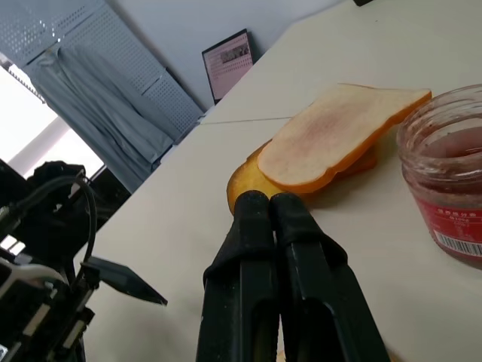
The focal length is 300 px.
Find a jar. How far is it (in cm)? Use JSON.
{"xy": [439, 139], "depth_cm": 14.9}
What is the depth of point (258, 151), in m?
0.346
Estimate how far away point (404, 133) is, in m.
0.162
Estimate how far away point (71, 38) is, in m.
1.271
